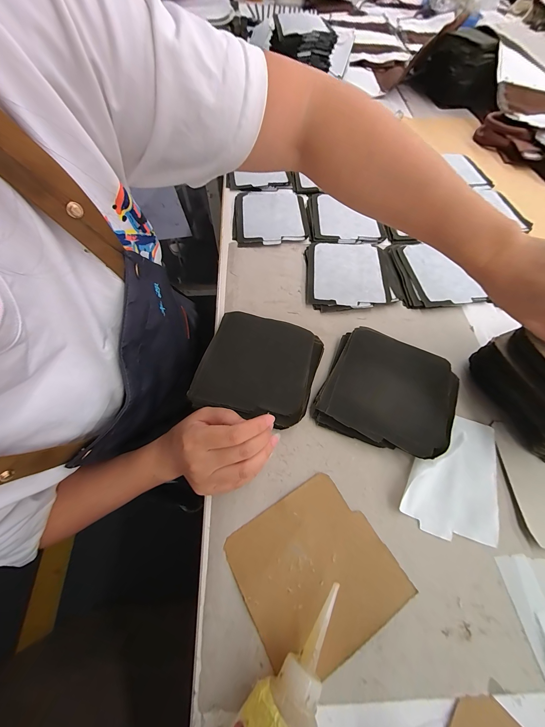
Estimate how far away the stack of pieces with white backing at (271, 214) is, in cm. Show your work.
Endpoints: (233, 221), (307, 221)
True size ≈ 14.1 cm
Size in pixels = 307 − 233 = 74 px
Focal length ≈ 260 px
Distance = focal length × true size / size in pixels = 260 × 14.1 / 74 = 49.5 cm
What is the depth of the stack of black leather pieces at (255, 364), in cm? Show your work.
Endpoints: (201, 358), (312, 385)
True size ≈ 14.7 cm
Size in pixels = √((312 − 201)² + (385 − 358)²) = 114 px
Distance = focal length × true size / size in pixels = 260 × 14.7 / 114 = 33.5 cm
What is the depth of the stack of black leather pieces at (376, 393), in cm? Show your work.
Endpoints: (329, 371), (454, 420)
True size ≈ 16.7 cm
Size in pixels = √((454 − 329)² + (420 − 371)²) = 134 px
Distance = focal length × true size / size in pixels = 260 × 16.7 / 134 = 32.4 cm
